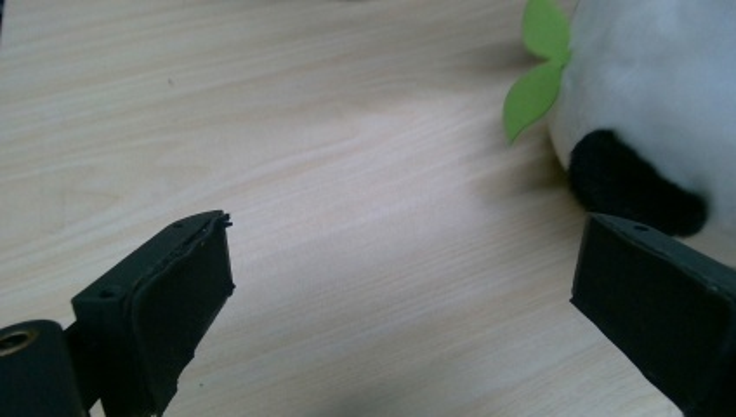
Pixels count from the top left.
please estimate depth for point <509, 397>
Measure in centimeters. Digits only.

13.4

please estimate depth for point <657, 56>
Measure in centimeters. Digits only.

11.4

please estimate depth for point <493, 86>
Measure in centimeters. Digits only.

20.5

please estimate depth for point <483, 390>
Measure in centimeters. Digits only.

13.5

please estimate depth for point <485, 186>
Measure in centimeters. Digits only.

17.4

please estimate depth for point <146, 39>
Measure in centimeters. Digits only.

22.3

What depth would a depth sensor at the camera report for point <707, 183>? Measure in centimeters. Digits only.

11.1

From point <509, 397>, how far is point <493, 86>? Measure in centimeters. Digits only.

15.4

